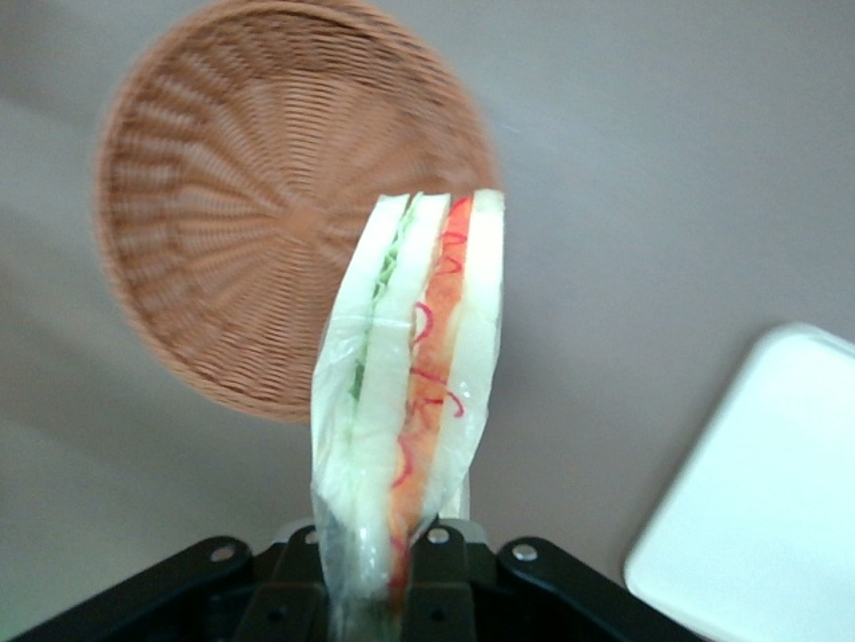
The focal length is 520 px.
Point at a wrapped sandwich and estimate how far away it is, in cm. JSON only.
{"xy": [408, 387], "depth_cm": 13.1}
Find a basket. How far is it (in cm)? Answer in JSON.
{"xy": [253, 226], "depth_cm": 40.8}
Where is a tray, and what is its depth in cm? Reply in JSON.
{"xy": [760, 520], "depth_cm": 42.5}
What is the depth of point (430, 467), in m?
0.122
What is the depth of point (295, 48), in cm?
36.2
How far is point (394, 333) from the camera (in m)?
0.138
